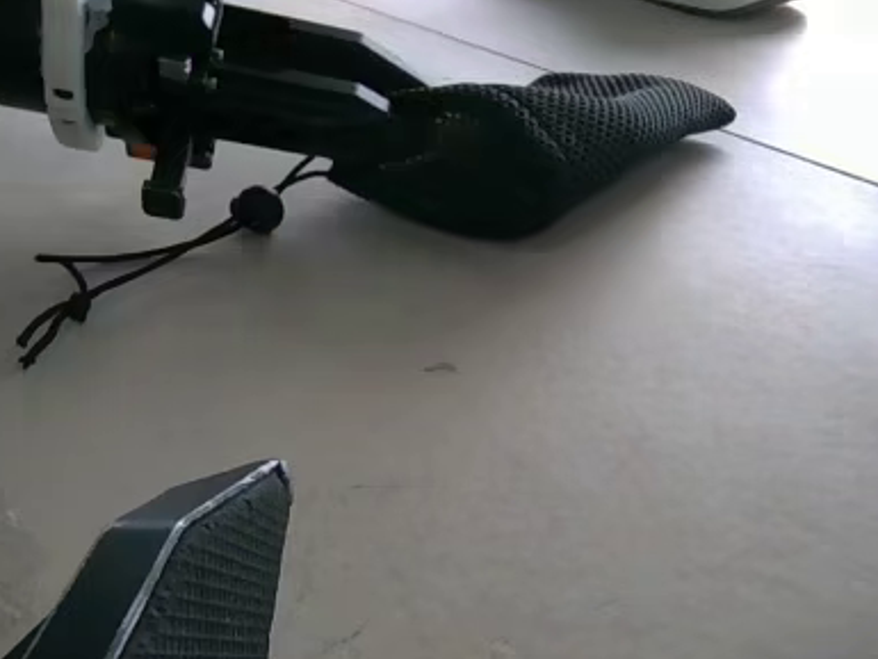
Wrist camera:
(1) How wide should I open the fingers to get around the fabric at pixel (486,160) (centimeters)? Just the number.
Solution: 5.0
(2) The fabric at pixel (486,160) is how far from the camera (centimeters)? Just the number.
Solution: 30.1
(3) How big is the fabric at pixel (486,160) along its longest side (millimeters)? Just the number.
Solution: 138
